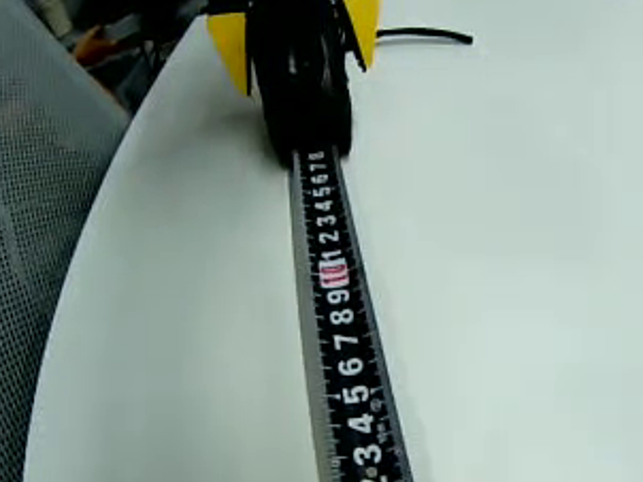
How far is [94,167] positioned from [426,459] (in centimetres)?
30.4

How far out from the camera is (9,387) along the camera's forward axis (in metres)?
0.19

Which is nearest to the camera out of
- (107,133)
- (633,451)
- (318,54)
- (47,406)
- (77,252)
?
(633,451)

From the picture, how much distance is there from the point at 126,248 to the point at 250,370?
11.0 cm

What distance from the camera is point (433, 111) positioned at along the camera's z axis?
264 mm

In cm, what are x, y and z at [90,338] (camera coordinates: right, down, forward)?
(-11.0, 4.1, 18.8)

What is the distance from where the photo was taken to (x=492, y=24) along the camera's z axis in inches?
14.54

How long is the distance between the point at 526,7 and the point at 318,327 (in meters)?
0.44

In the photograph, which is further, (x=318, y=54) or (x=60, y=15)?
(x=60, y=15)

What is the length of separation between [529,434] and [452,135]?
6.75 inches

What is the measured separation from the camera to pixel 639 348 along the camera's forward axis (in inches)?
5.33

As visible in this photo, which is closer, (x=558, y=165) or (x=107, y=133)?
(x=558, y=165)

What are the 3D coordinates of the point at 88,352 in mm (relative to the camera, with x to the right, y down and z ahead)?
(-108, 46, 182)

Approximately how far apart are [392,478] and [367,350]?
0.05 metres

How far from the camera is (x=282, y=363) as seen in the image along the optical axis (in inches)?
6.34

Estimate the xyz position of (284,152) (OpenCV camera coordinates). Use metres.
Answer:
(-0.020, -0.047, 0.236)

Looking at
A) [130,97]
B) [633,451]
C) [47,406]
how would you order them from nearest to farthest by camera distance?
[633,451] → [47,406] → [130,97]

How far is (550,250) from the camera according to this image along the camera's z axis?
0.576ft

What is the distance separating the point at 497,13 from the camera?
393 mm

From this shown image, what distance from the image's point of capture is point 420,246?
0.19m

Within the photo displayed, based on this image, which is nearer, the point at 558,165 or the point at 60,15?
the point at 558,165

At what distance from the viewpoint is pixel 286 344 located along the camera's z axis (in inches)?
6.56

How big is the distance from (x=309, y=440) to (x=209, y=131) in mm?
220
